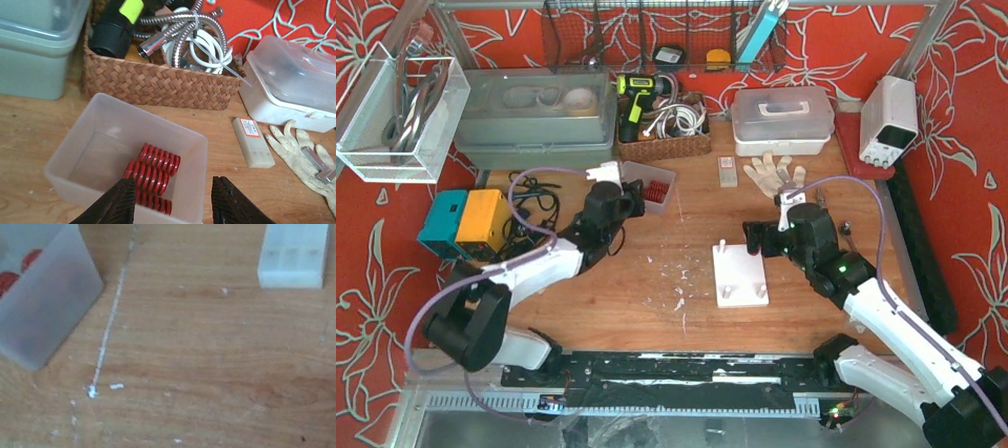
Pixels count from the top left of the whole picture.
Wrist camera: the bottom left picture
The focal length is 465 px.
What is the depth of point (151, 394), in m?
0.330
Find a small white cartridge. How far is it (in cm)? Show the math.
Location: (293, 234)
Edges: (266, 230), (329, 239)
Size in the image = sqrt((329 - 266)^2 + (239 - 230)^2) = 64 px
Real size ≈ 5.0 cm
Distance from the camera = focal length * real size / size in the image = 465 * 5.0 / 64 = 36.3 cm
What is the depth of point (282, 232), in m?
0.355
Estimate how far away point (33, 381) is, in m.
0.357
